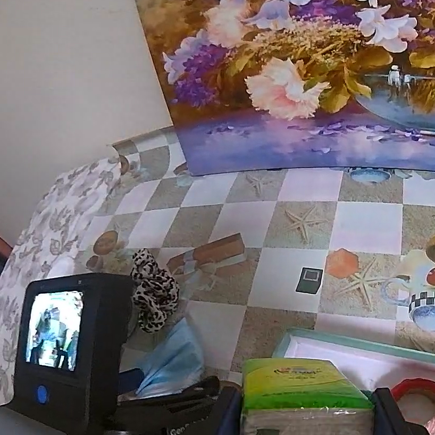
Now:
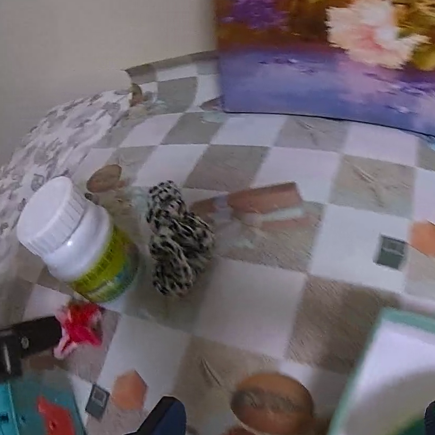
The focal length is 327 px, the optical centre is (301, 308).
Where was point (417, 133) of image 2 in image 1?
[342, 168]
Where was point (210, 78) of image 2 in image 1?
[178, 146]
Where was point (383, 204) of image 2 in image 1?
[306, 240]
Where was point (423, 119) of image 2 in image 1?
[344, 155]
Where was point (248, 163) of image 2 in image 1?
[207, 221]
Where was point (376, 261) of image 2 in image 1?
[298, 289]
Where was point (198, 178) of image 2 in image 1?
[172, 238]
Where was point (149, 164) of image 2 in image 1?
[137, 229]
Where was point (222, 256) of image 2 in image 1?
[189, 299]
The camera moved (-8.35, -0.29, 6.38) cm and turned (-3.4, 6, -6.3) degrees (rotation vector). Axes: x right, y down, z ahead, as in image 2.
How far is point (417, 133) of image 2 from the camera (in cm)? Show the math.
In image 1: (342, 168)
Lens distortion: too large to triangulate
Estimated depth ≈ 27.3 cm
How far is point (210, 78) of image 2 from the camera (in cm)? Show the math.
In image 1: (178, 146)
Lens distortion: too large to triangulate
Estimated depth ≈ 31.7 cm
